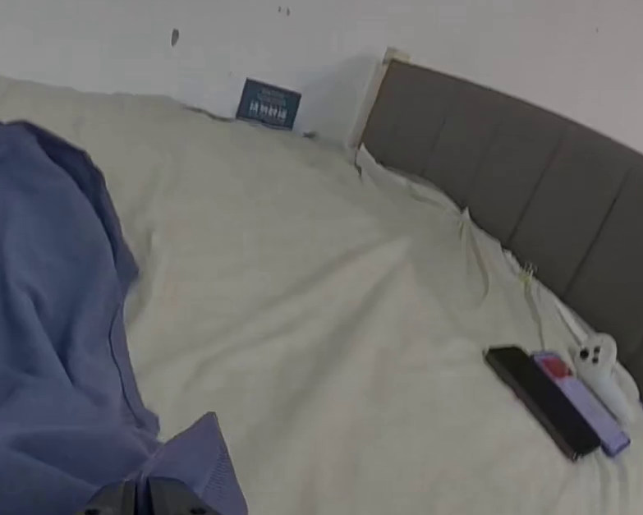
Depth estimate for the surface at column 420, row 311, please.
51.8 cm

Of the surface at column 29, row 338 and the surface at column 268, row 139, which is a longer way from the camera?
the surface at column 268, row 139

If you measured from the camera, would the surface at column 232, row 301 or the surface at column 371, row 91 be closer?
the surface at column 232, row 301

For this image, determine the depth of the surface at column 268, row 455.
25.4 cm

